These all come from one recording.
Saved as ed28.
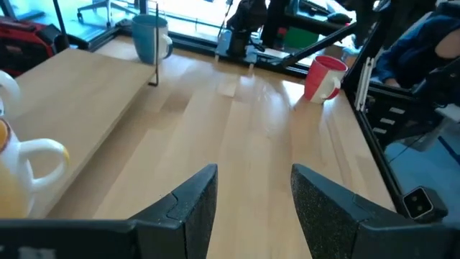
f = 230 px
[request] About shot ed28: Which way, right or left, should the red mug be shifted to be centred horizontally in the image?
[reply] Left
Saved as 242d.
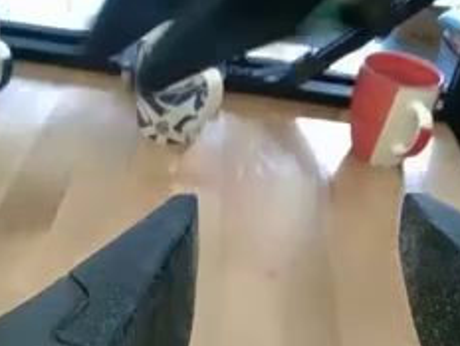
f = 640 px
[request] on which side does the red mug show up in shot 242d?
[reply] Right
